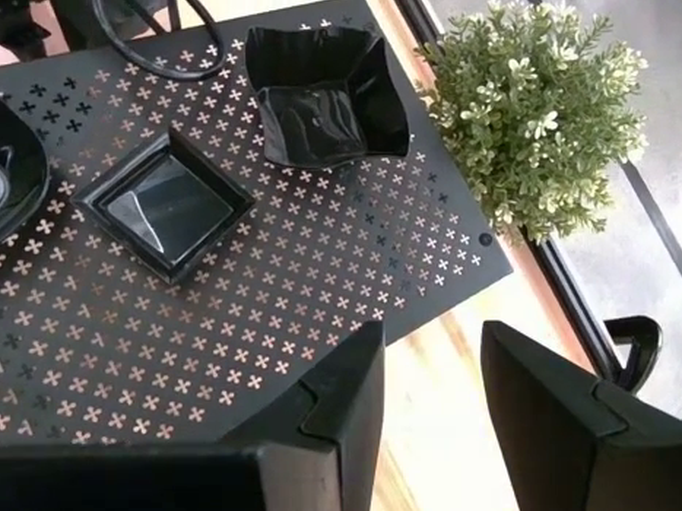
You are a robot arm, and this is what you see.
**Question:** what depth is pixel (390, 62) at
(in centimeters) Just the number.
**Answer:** 33.2

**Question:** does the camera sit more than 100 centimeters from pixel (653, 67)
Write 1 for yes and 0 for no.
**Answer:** 1

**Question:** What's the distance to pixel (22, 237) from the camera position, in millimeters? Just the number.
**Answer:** 250

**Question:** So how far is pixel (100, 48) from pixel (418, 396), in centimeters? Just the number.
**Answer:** 35.9

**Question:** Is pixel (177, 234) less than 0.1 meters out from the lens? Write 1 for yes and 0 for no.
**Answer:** 0

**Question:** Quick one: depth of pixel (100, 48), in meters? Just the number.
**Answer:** 0.287

